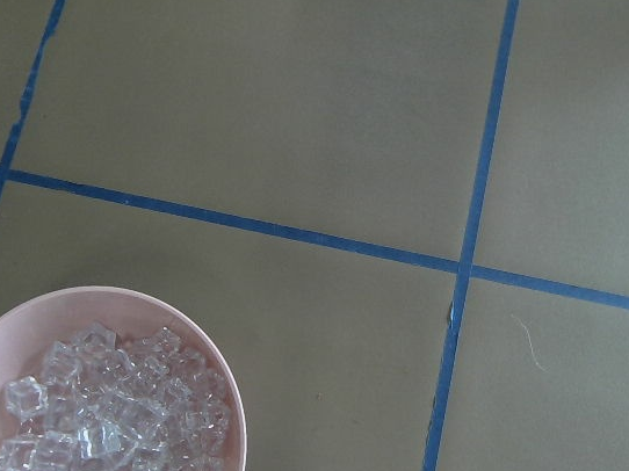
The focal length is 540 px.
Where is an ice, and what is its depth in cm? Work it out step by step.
Pixel: (24, 393)
Endpoints: (20, 380), (32, 416)
Size in pixels = √((32 - 20)² + (416 - 380)²) = 38 px
True size ≈ 2.8 cm
Depth = focal length × true size / size in pixels = 540 × 2.8 / 38 = 39.8 cm
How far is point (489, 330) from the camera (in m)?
0.436
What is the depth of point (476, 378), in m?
0.430
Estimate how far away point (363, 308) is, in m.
0.441
